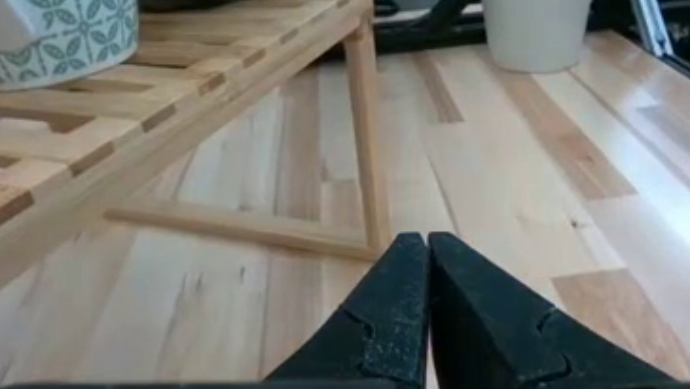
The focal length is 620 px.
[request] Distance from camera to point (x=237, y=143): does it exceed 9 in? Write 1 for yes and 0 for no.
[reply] 1
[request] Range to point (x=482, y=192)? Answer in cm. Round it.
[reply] Somewhere near 45 cm.
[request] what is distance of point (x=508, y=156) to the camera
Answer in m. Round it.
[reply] 0.50 m from the camera.
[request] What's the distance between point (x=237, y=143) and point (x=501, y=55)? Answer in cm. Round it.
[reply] approx 30 cm
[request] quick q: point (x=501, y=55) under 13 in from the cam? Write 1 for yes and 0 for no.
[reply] 0
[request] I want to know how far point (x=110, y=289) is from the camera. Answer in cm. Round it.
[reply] Point (x=110, y=289) sits about 40 cm away.
